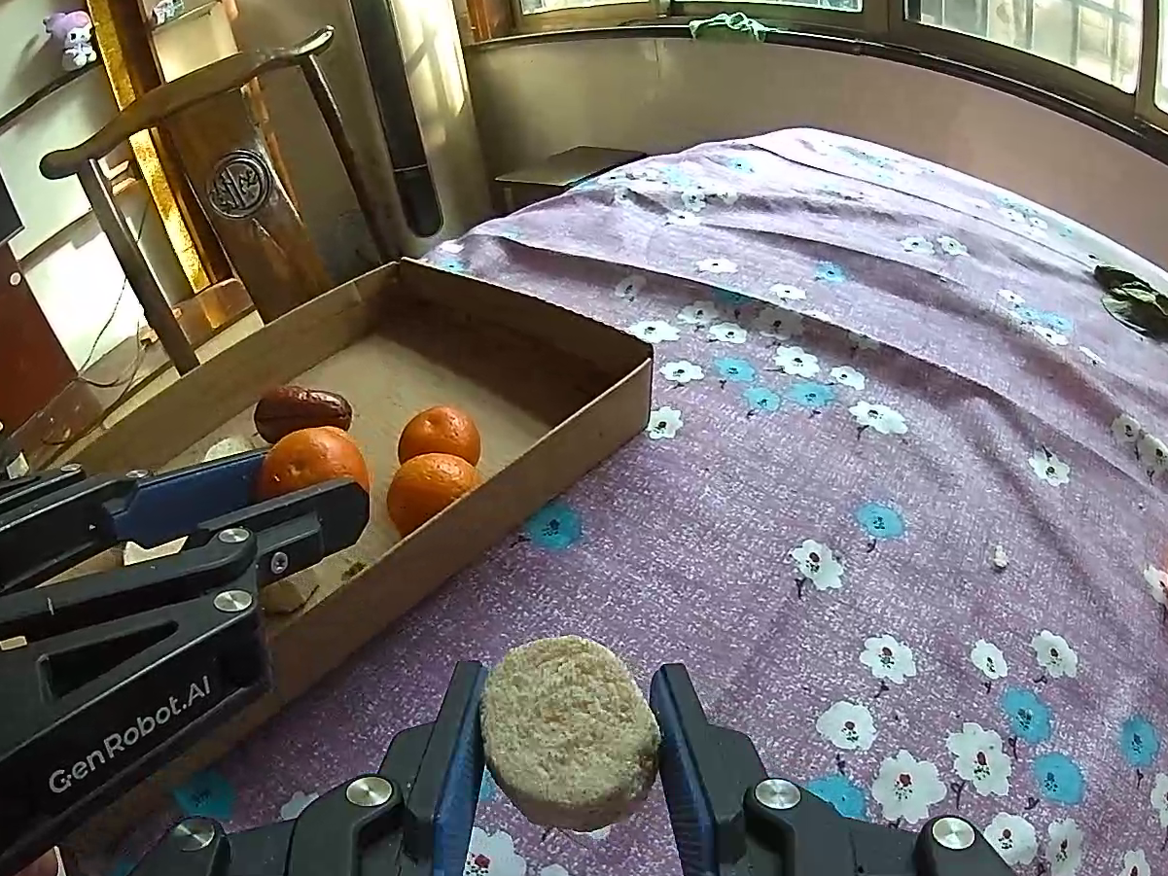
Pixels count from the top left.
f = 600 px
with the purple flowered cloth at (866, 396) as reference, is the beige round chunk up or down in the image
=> down
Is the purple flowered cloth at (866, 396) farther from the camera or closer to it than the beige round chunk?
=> farther
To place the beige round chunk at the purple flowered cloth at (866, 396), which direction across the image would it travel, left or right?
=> right
